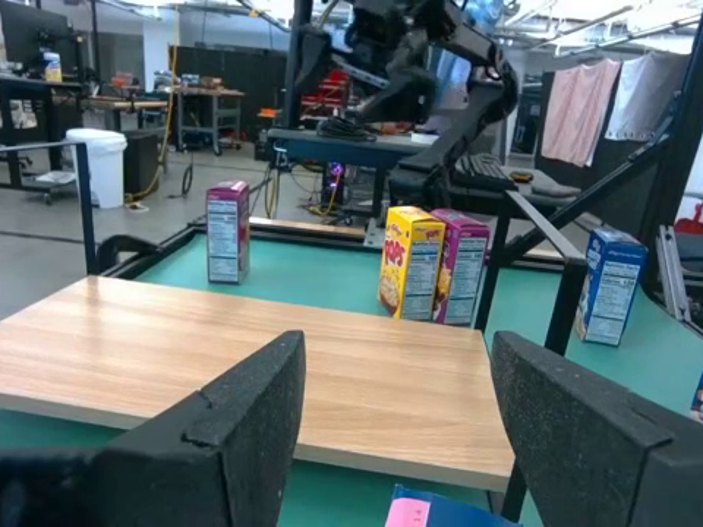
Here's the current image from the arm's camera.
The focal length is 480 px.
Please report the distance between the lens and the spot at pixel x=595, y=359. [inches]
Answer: The camera is 19.3 in from the spot at pixel x=595, y=359.
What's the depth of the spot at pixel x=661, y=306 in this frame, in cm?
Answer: Roughly 64.0 cm from the viewpoint.
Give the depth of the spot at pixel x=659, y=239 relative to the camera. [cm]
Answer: Estimated at 63.9 cm.
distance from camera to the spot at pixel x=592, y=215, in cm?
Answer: 67.7 cm, roughly.
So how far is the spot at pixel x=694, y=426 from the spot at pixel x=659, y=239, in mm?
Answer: I'd say 690 mm.
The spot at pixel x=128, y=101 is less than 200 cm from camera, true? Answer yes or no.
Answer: no
